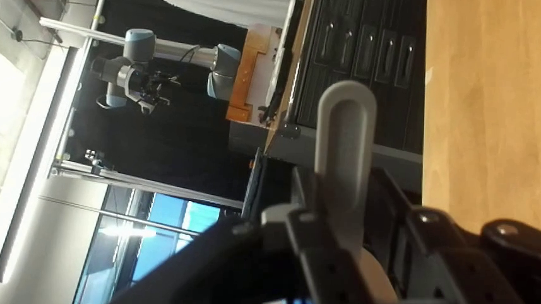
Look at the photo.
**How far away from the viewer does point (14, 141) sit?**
It's about 176.1 in away.

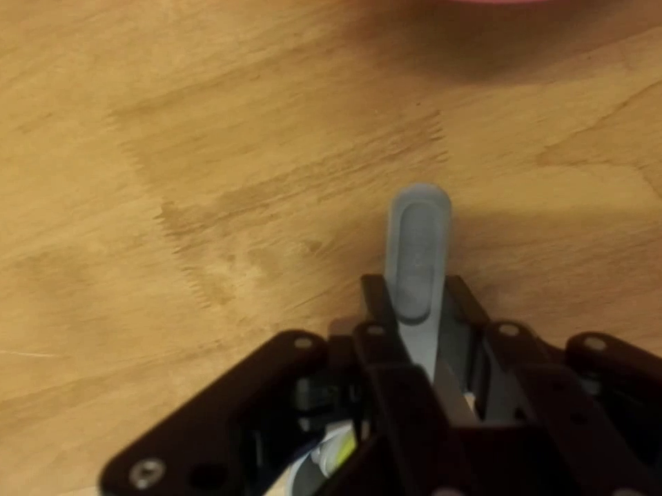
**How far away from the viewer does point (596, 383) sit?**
It's about 4.6 in away.

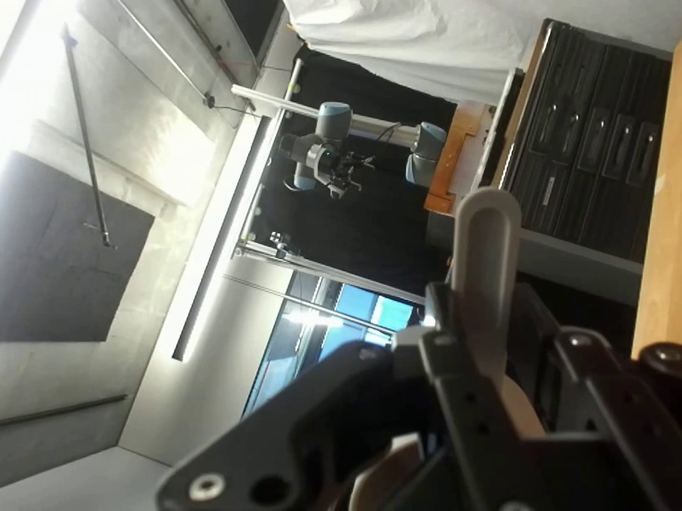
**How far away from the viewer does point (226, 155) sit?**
It's about 196.1 in away.

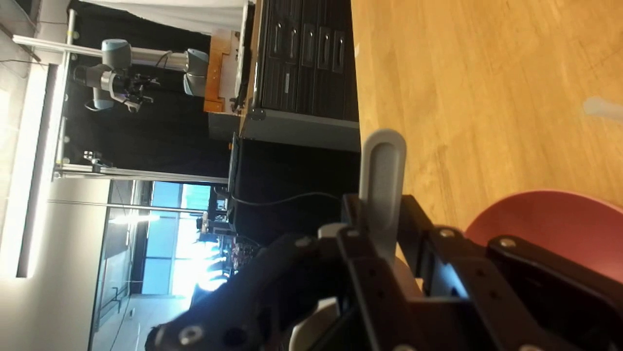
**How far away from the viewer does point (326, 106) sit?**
It's about 63.9 in away.

